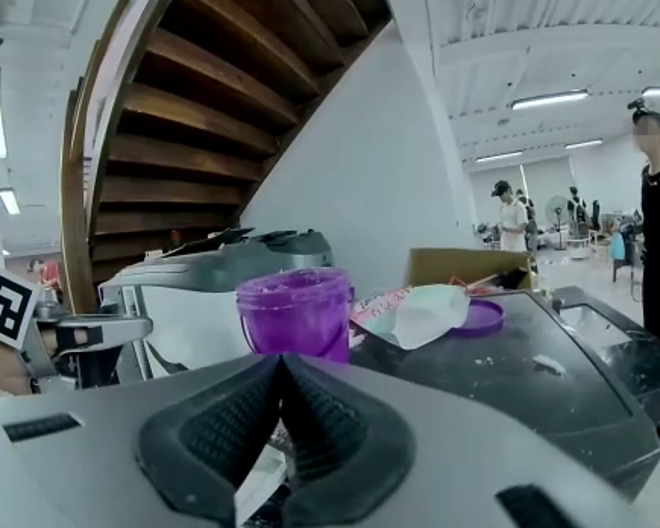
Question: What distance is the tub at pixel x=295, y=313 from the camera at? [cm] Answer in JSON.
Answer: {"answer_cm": 26.6}

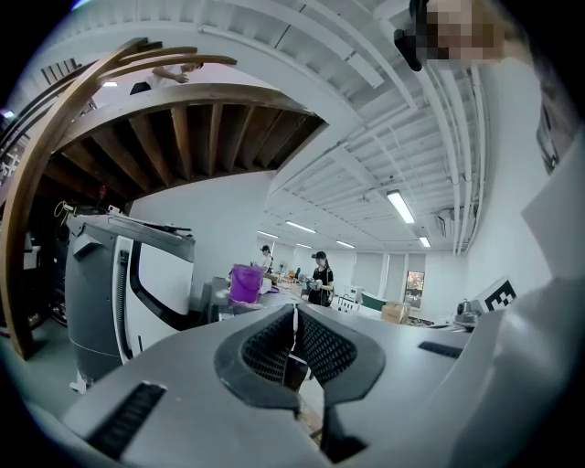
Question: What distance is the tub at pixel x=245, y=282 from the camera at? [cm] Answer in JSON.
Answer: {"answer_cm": 60.5}

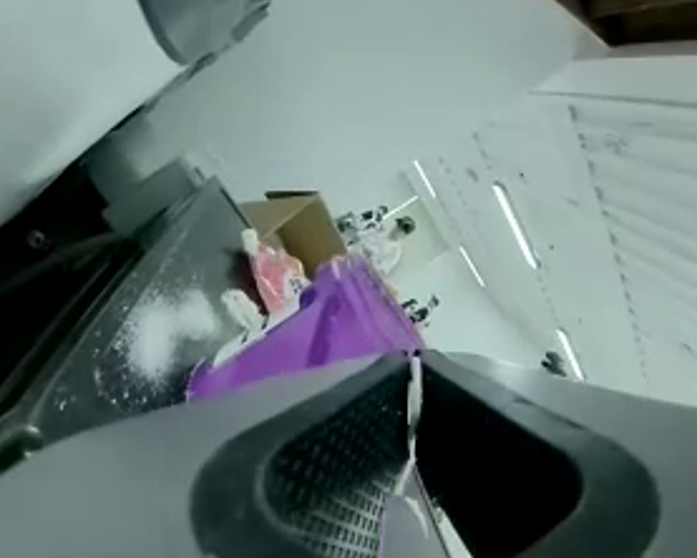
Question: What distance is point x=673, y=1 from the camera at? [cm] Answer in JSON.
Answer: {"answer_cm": 82.4}

